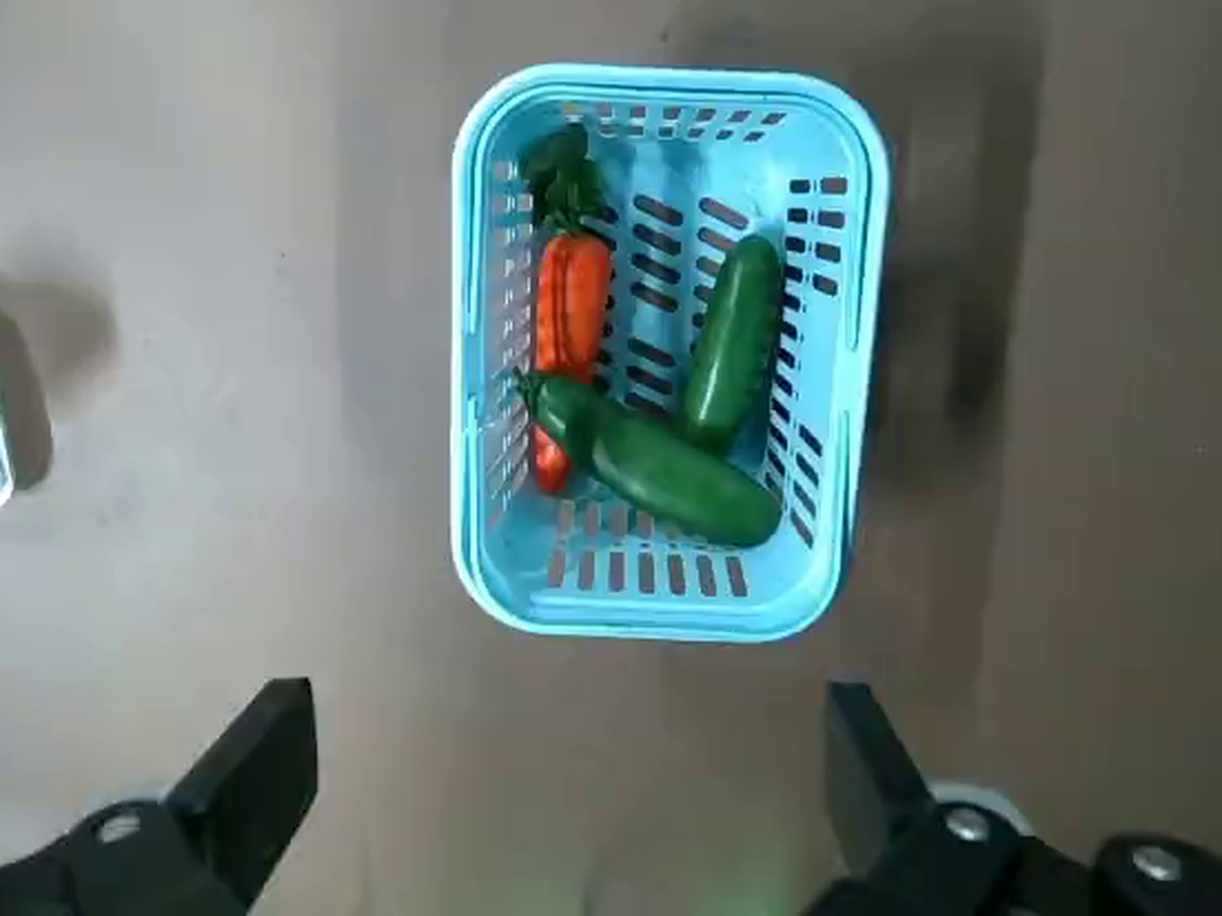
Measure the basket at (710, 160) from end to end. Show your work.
Real size ≈ 27.3 cm
Opposite edges: (650, 635), (675, 70)
Apparent size = √((675 - 650)² + (635 - 70)²) = 566 px
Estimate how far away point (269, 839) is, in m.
0.12
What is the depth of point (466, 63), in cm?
52.1
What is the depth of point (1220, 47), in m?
0.52
